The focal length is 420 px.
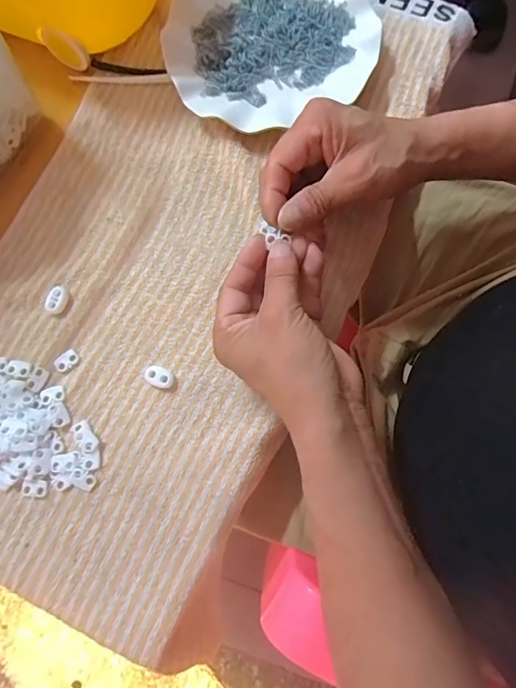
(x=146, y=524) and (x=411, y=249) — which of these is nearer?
(x=146, y=524)

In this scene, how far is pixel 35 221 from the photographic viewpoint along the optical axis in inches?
14.44

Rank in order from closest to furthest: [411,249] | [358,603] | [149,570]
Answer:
1. [358,603]
2. [149,570]
3. [411,249]

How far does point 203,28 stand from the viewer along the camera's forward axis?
0.38m

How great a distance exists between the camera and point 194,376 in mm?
333

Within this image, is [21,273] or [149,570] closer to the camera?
[149,570]

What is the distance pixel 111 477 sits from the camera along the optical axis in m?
0.33

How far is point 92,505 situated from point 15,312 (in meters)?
0.17

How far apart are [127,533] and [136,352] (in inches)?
5.23

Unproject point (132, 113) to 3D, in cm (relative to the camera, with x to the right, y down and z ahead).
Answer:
(-11.0, -20.8, 38.4)

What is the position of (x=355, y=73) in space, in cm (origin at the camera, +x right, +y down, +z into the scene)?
(8.6, -23.5, 35.6)

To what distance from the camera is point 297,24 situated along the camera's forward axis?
372 mm

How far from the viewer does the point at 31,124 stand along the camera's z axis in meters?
0.38

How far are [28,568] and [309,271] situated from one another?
294 millimetres

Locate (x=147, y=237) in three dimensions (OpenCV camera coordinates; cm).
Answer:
(-9.0, -8.9, 35.8)

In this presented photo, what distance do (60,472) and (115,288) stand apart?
14.5 cm

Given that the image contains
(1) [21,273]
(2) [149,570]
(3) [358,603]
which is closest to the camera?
(3) [358,603]

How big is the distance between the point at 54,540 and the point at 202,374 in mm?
159

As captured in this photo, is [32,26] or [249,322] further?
[32,26]

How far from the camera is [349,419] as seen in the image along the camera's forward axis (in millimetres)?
257

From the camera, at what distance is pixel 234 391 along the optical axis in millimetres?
329

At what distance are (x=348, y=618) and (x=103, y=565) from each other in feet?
0.58

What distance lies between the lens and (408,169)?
0.27 m
